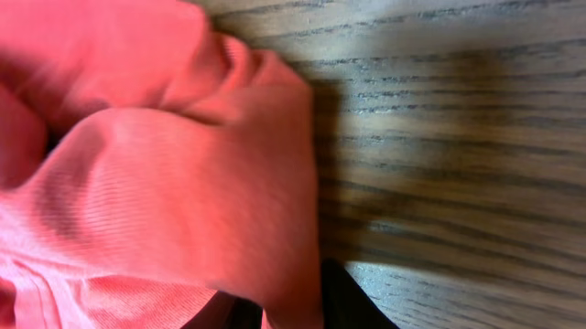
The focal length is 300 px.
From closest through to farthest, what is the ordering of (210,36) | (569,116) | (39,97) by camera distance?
(569,116) → (210,36) → (39,97)

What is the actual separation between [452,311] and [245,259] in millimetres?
69

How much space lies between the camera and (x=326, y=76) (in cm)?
8.7

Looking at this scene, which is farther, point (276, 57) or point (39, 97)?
point (39, 97)

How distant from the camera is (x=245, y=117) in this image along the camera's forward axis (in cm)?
8.3

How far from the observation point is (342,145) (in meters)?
0.091

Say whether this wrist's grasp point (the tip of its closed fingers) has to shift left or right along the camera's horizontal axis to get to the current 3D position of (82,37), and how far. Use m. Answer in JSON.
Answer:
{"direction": "left", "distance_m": 0.072}

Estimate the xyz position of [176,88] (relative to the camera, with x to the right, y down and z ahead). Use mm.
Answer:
(-36, -24, 94)

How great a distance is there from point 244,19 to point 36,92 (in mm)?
89

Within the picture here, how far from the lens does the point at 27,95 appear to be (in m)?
0.115

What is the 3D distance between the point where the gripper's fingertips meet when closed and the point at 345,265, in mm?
21

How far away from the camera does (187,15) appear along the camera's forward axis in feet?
0.299

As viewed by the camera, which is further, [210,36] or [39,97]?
[39,97]

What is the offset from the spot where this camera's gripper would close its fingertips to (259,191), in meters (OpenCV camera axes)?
(-0.008, -0.027, -0.014)

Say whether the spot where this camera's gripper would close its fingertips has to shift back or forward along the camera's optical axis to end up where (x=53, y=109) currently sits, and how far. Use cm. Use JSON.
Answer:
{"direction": "forward", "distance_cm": 1.8}

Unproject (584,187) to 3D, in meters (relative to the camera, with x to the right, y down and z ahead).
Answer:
(0.072, 0.006, 0.072)

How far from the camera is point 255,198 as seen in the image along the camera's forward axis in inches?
3.18

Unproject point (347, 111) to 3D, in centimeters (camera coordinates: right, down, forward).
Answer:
(1.7, -1.5, 8.7)

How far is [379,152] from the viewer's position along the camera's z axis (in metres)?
0.087

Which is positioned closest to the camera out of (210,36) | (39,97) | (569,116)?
(569,116)

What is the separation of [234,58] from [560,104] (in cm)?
8.5

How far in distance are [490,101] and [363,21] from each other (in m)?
0.038

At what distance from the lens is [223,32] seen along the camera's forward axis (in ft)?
0.308

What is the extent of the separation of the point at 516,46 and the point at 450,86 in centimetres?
1.6

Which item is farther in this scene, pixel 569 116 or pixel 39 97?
pixel 39 97

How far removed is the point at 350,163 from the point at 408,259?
0.036 m

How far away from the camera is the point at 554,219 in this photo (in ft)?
0.249
